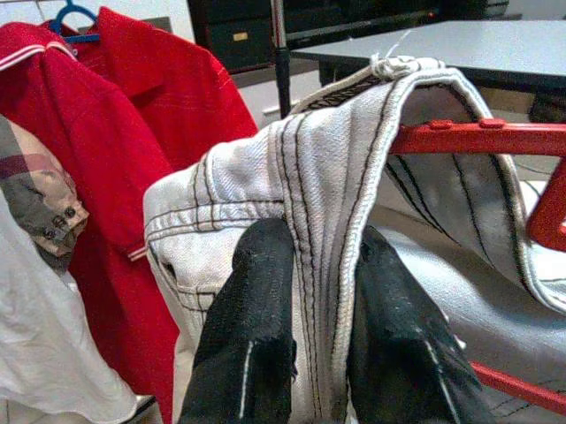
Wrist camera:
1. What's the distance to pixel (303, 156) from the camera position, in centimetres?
Maybe 8.9 centimetres.
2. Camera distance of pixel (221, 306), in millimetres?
Roughly 65 millimetres.
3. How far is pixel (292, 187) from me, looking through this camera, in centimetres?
9.4 centimetres, roughly.
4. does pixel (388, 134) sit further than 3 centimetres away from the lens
yes
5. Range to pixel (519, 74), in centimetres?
About 53.3 centimetres from the camera.
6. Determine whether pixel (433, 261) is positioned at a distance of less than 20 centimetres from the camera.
yes
